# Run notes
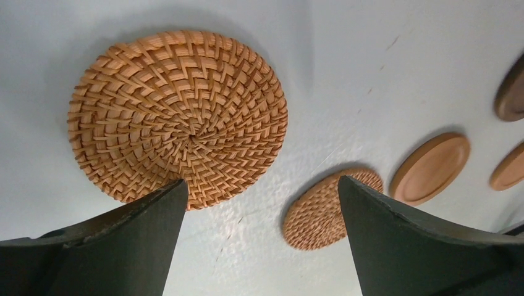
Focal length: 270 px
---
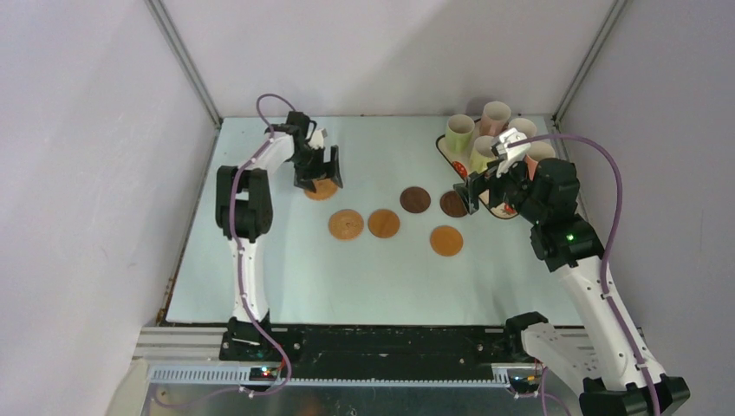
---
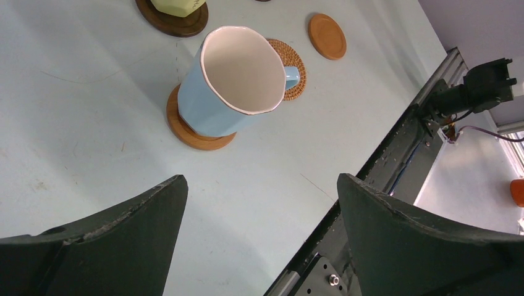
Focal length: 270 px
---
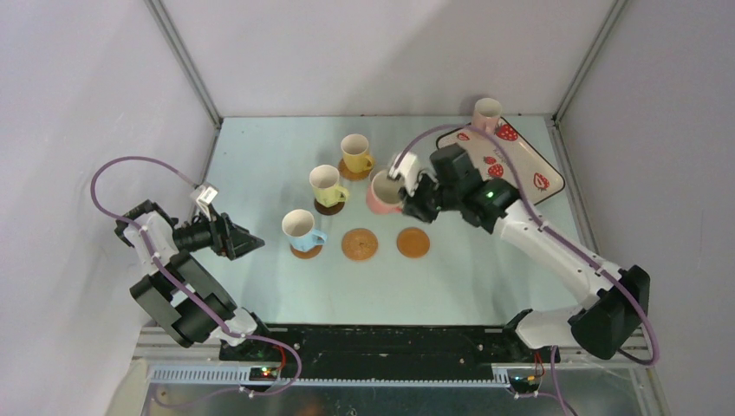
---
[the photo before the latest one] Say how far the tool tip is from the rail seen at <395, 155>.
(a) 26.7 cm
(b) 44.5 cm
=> b
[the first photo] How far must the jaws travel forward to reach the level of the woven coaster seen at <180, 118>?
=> 1.2 cm.
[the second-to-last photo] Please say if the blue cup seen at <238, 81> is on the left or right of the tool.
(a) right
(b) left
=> b
